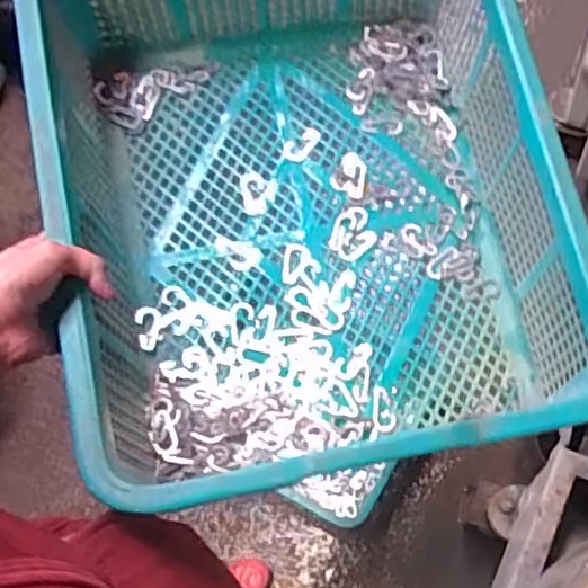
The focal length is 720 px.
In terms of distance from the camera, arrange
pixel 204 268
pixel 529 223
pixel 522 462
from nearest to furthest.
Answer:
pixel 529 223 < pixel 204 268 < pixel 522 462

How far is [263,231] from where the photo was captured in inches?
26.53

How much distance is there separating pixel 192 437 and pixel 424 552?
0.921 m

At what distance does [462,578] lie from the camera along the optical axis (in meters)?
1.294

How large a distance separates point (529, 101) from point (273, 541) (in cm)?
102.3

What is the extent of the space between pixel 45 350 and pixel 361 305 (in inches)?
10.13

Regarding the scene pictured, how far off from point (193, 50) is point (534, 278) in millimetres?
386

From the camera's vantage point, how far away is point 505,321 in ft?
2.036

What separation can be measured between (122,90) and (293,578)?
3.069 ft

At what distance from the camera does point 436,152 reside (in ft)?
2.301

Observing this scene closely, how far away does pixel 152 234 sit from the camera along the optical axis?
26.76 inches

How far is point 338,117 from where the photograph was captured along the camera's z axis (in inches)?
28.33

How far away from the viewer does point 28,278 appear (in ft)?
1.611

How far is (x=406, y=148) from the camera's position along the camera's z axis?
0.704 m

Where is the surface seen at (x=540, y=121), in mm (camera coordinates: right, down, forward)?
(191, -130, 572)

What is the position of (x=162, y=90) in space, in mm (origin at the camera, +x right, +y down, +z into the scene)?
(-113, -176, 732)

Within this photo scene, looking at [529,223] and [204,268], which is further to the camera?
[204,268]

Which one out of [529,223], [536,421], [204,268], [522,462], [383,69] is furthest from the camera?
[522,462]

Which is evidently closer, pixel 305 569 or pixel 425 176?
pixel 425 176

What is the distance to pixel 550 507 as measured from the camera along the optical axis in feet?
3.142

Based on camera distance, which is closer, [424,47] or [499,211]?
[499,211]

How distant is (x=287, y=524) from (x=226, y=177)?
867 mm

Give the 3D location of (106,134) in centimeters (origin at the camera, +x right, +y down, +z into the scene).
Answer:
(-16.0, -13.2, 71.1)
